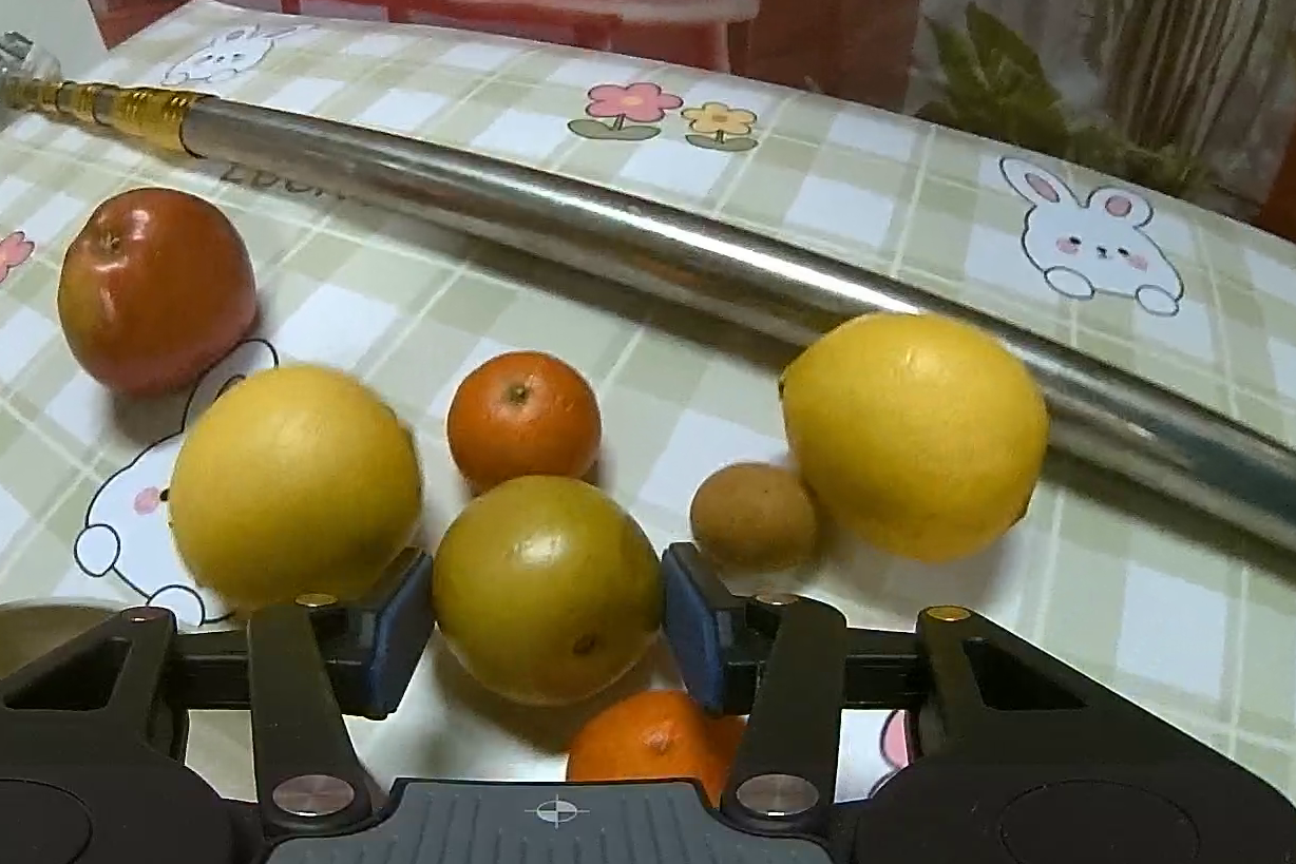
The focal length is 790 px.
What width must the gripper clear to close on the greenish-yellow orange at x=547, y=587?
It measures about 3.9 centimetres.
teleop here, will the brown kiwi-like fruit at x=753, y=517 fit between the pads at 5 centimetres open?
Yes
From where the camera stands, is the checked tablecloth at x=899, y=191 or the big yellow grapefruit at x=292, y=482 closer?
That would be the big yellow grapefruit.
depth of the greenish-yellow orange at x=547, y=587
Roughly 12.4 centimetres from the viewpoint.
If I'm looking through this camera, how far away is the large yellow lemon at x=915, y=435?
I'd say 14.5 centimetres.
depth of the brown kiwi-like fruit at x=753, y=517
Depth: 16.5 centimetres.
